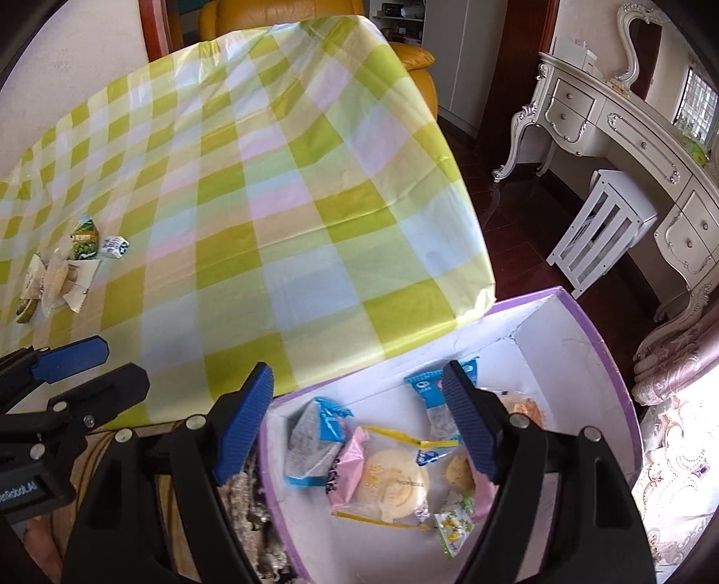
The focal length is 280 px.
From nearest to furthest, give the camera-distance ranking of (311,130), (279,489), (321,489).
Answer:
(279,489) < (321,489) < (311,130)

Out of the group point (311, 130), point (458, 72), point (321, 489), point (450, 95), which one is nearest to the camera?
point (321, 489)

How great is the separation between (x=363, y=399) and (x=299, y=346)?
0.456 feet

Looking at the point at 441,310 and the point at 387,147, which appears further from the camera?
the point at 387,147

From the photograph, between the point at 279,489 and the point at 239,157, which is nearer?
the point at 279,489

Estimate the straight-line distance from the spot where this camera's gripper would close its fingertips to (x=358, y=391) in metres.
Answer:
0.13

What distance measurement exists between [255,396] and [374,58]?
0.985ft

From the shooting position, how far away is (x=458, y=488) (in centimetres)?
21.7

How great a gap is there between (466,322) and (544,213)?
4.741 feet

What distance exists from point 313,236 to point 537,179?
1.78m

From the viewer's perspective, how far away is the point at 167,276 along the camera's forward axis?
19.4cm

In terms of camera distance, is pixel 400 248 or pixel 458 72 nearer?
pixel 400 248

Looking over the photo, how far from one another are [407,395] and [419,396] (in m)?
0.01

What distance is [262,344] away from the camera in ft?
0.55

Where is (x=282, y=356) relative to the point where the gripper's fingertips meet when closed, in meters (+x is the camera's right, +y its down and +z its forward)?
(-0.048, 0.001, 0.035)

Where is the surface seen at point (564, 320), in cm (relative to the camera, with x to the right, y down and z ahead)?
(21.7, 2.5, 23.2)

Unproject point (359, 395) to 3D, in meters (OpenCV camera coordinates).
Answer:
(0.001, 0.098, 0.260)

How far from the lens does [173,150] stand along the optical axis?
307 mm

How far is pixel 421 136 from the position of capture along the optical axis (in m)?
0.20

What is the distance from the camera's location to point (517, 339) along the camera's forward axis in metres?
0.31

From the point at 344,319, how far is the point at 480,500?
21.3cm

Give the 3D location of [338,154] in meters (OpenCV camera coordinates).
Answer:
(-0.020, -0.142, 0.252)

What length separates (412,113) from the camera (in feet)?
0.64

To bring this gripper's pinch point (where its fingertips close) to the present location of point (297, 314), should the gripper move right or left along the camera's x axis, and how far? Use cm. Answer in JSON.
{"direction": "left", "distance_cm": 4.1}

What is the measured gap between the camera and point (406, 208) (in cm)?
22.0

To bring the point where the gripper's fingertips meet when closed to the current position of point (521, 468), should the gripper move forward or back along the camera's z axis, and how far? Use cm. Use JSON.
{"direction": "back", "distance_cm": 7.9}

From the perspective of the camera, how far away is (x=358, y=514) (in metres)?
0.19
